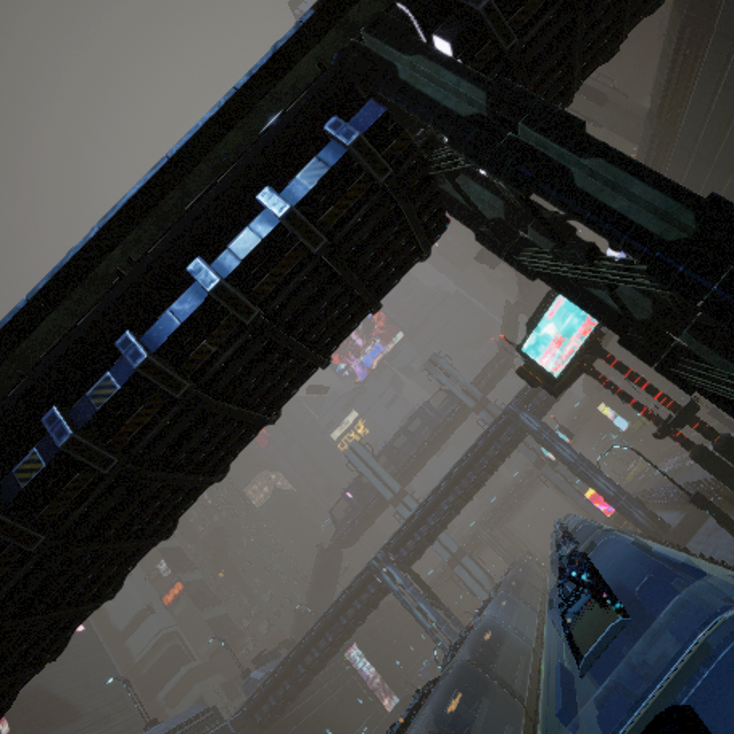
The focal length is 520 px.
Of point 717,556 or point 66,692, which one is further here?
point 66,692

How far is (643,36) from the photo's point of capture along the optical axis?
30589 mm

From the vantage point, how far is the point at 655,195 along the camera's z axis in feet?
17.4

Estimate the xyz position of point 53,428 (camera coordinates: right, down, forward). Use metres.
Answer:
(-3.93, 0.75, 7.13)

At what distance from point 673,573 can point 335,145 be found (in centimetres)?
990

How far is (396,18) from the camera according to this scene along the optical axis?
7.18m

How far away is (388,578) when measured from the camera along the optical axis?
1360 inches

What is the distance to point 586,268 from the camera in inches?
257

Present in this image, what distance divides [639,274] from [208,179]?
5.93 m

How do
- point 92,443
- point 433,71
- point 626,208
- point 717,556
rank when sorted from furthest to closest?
point 717,556, point 92,443, point 433,71, point 626,208

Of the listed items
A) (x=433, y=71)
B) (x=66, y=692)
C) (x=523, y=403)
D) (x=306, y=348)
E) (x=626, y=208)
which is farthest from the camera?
(x=66, y=692)

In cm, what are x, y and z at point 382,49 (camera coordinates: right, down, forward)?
(25, -462, 722)

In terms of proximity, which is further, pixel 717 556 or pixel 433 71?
pixel 717 556

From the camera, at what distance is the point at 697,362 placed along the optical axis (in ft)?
22.4

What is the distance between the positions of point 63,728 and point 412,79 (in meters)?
49.2

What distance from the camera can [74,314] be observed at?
25.0ft

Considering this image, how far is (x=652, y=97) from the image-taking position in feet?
70.4

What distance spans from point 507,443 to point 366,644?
106 ft

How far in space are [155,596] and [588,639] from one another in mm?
77936

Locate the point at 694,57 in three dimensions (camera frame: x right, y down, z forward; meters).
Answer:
(12.71, -12.05, 18.01)

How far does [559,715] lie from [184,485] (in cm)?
615

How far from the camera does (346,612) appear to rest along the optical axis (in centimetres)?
3503

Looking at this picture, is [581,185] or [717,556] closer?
[581,185]
